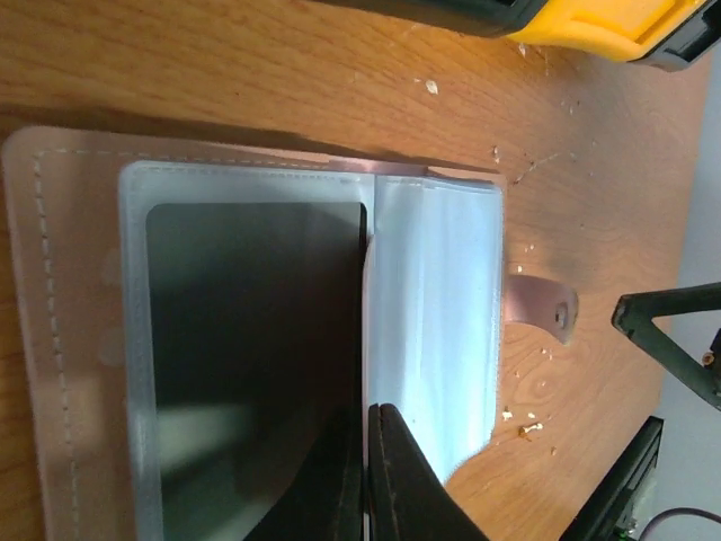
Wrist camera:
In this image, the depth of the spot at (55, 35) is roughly 6.6 cm.
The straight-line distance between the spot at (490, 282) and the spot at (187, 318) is 11.1 cm.
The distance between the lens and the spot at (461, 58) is 14.6 cm.
